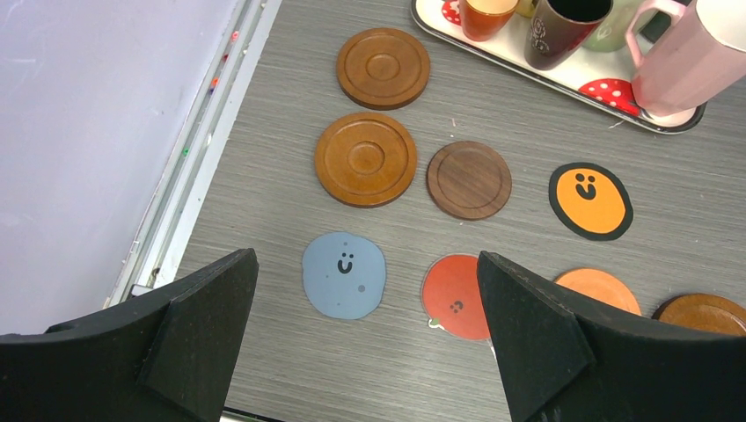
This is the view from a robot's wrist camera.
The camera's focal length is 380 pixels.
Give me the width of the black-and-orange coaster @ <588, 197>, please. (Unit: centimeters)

8.5 cm

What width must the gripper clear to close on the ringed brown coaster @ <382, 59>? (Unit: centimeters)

10.7 cm

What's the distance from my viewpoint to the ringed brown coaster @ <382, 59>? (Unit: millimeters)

447 mm

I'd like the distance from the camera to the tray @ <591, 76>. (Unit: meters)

0.443 m

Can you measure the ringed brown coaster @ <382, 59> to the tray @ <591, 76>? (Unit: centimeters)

24.7 cm

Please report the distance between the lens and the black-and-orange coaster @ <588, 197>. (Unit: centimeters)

39.7 cm

